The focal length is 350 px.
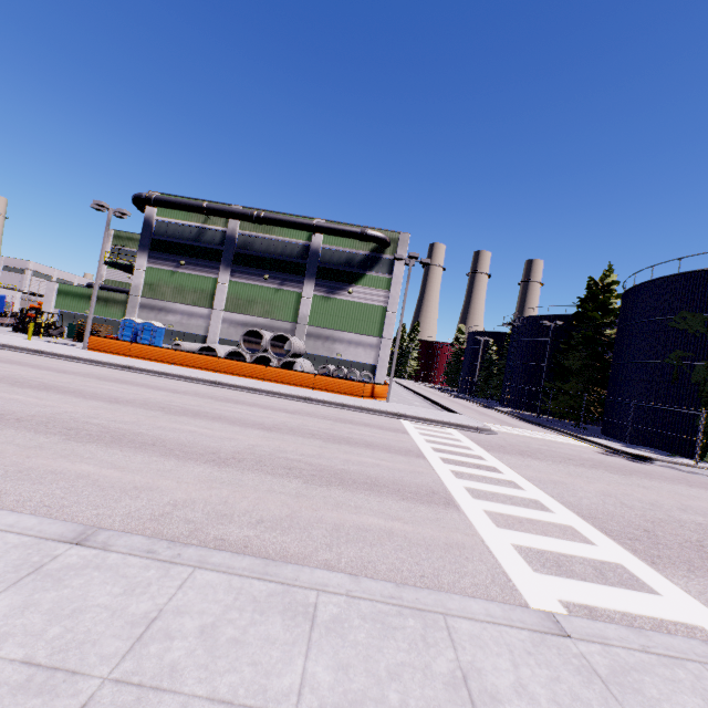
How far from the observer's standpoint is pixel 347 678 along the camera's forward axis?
2605 millimetres

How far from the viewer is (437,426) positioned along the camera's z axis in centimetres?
1850

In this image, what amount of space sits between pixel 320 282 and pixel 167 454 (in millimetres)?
27161

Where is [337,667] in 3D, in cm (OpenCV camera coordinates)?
(-12, 238, 268)

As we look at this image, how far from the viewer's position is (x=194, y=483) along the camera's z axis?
618 cm

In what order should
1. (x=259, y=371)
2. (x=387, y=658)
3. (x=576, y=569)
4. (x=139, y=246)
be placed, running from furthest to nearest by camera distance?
(x=139, y=246) → (x=259, y=371) → (x=576, y=569) → (x=387, y=658)

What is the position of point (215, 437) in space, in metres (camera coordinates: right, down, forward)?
(-3.64, 2.19, 9.29)

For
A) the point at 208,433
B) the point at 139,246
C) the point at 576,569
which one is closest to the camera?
the point at 576,569

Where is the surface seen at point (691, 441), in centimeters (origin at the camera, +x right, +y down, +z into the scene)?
(2100, 547, 2200)

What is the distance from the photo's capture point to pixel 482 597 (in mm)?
4324

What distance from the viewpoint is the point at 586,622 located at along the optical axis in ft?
12.2

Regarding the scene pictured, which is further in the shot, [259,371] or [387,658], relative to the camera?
[259,371]

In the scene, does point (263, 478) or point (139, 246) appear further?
point (139, 246)

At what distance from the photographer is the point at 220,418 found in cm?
1159

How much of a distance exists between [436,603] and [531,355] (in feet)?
152

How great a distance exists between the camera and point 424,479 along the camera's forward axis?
877cm

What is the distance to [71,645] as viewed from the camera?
8.17ft

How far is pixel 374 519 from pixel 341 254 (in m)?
29.9

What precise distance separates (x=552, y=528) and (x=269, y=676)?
648 centimetres

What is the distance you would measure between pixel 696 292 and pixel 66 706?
3247cm

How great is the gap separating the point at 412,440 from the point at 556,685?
10.6 metres

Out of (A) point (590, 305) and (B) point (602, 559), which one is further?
(A) point (590, 305)

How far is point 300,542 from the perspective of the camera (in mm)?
4863
